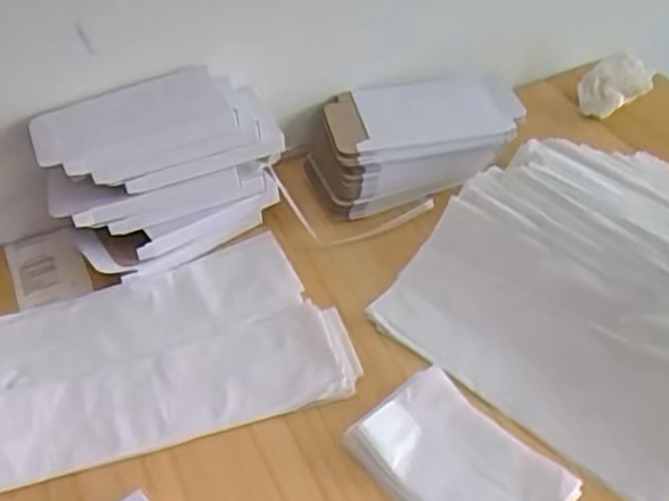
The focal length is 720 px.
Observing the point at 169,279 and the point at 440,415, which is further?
the point at 169,279

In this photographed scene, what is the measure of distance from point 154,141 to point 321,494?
0.960 feet

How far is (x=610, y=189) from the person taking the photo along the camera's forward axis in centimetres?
57.1

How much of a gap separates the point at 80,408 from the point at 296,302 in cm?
17.9

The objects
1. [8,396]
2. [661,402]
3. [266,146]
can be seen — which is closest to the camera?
[661,402]

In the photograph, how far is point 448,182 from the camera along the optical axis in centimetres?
65.7

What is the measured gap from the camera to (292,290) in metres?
0.585

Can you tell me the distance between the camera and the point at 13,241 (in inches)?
25.27

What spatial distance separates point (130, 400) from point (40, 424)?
63 millimetres

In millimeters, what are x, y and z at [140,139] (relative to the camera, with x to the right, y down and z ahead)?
(-152, -87, 562)

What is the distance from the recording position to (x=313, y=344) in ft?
1.775

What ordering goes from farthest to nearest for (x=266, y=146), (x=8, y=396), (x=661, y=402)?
(x=266, y=146) > (x=8, y=396) > (x=661, y=402)

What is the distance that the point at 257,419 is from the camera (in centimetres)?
50.8

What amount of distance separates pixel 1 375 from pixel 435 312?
331 millimetres

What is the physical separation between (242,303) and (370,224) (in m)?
0.142

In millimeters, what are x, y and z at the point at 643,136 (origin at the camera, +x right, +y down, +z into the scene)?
(309, -115, 725)

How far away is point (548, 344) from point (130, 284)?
0.336 metres

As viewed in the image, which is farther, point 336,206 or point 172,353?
point 336,206

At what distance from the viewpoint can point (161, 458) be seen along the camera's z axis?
491 millimetres

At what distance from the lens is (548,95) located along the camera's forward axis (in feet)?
2.446

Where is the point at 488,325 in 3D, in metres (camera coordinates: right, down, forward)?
(0.115, 0.056, 0.543)

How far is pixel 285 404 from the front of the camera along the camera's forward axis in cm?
51.4

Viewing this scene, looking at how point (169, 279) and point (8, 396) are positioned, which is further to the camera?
point (169, 279)
